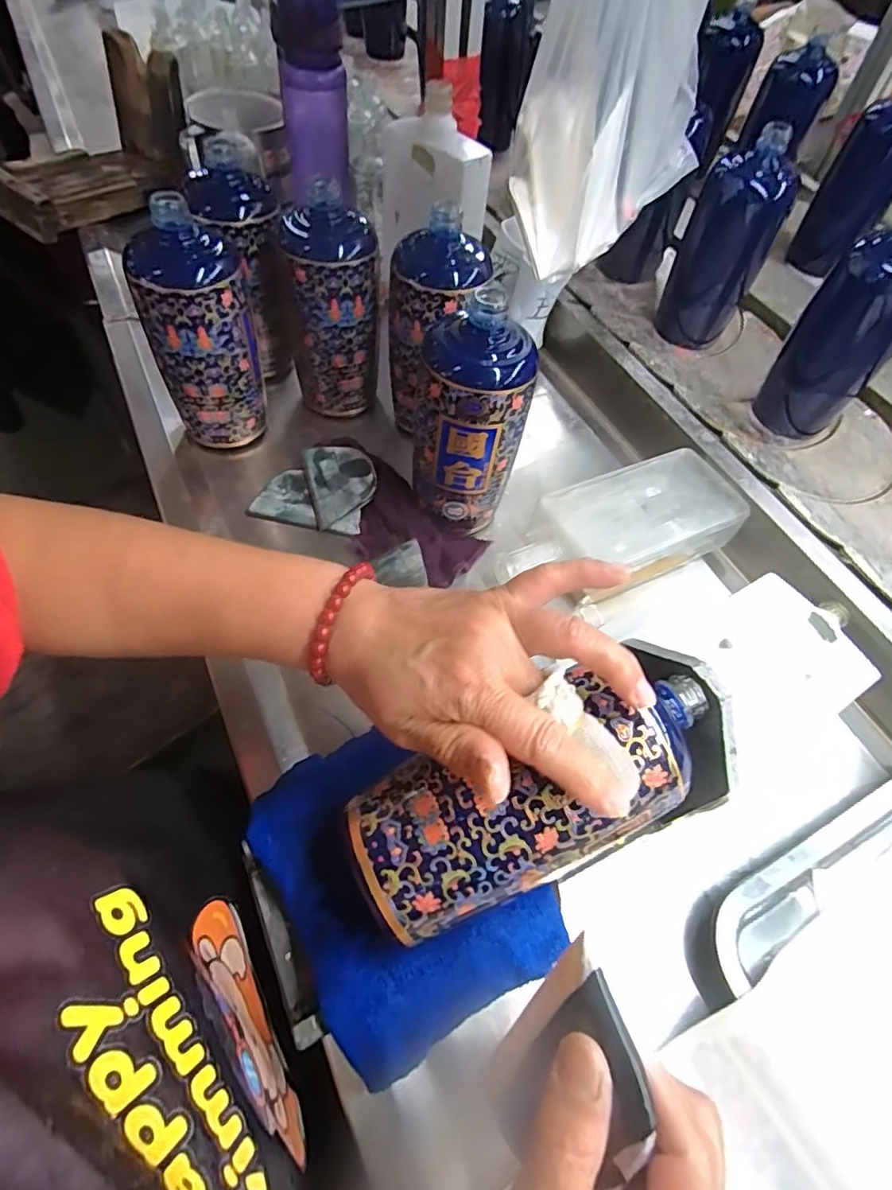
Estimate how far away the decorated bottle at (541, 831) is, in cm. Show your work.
Edge pixels: (361, 886), (706, 695)
Real span ≈ 19.7 cm
Span in the image = sqrt((706 - 361)^2 + (886 - 695)^2) = 394 px
Focal length ≈ 560 px
Depth = focal length * real span / span in the image = 560 * 19.7 / 394 = 28.0 cm
